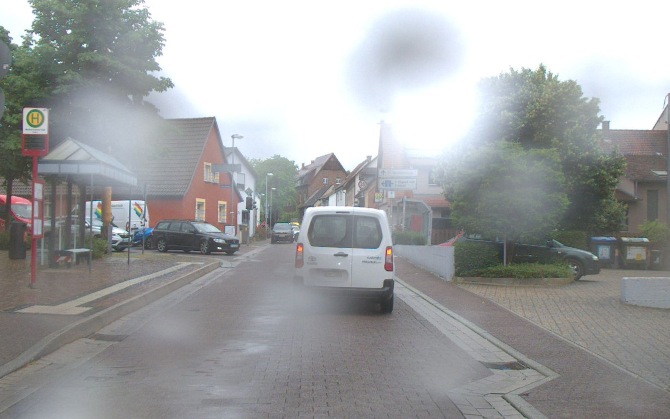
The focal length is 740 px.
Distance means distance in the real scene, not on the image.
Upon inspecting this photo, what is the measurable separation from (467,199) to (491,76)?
17.6m

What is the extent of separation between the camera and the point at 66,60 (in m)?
23.9

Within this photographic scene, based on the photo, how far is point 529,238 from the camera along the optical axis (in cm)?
1957

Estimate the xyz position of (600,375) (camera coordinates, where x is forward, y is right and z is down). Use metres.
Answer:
(7.54, 2.71, 1.61)

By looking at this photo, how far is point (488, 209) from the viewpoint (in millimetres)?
19661

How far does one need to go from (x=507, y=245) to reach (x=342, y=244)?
8603 mm

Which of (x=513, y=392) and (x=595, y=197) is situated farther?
(x=595, y=197)

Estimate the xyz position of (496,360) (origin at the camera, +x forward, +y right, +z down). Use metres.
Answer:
(8.74, 1.91, 1.70)

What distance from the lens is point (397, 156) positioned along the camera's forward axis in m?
50.5

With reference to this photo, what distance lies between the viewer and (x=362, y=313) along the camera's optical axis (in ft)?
40.9

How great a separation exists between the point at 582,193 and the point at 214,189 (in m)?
24.3

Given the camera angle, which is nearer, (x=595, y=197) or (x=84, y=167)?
(x=84, y=167)

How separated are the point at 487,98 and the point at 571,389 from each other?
104 ft

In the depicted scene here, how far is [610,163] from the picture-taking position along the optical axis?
3440 cm

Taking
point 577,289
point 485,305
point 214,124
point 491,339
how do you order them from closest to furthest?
point 491,339
point 485,305
point 577,289
point 214,124

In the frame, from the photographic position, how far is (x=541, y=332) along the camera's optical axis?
10.7 metres

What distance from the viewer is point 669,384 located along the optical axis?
7.15m

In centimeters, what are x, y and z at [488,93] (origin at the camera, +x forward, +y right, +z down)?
(3601, 745, -537)

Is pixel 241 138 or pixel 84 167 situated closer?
pixel 84 167

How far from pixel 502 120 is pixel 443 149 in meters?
4.81

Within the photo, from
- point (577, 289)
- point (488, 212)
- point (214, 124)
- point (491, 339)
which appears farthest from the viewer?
point (214, 124)

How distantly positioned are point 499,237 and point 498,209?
75 centimetres

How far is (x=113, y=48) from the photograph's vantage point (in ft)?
83.5
